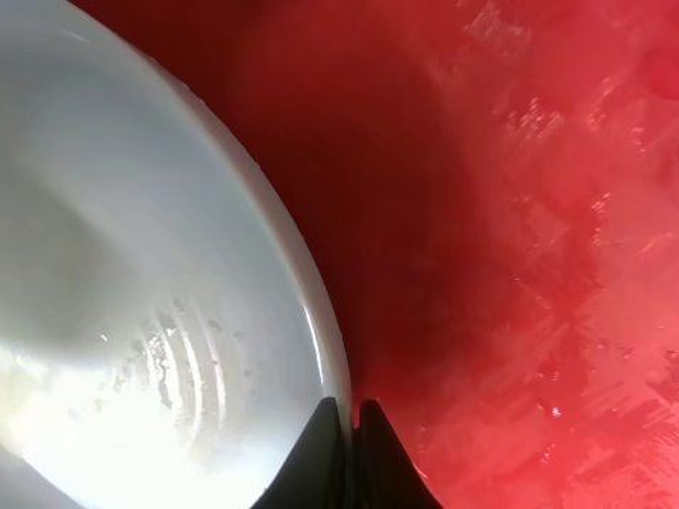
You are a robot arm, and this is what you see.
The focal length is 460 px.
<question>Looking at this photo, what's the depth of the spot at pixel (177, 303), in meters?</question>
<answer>Depth: 0.112 meters.</answer>
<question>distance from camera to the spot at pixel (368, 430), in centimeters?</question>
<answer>The spot at pixel (368, 430) sits about 7.7 centimeters away.</answer>
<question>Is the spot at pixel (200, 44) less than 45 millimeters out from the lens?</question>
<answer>no</answer>
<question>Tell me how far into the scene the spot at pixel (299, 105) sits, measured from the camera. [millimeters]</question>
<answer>The spot at pixel (299, 105) sits about 87 millimeters away.</answer>
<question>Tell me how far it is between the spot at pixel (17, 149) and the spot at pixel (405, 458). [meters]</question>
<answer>I'd say 0.116 meters.</answer>
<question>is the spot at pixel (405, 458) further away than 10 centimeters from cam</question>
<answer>no</answer>
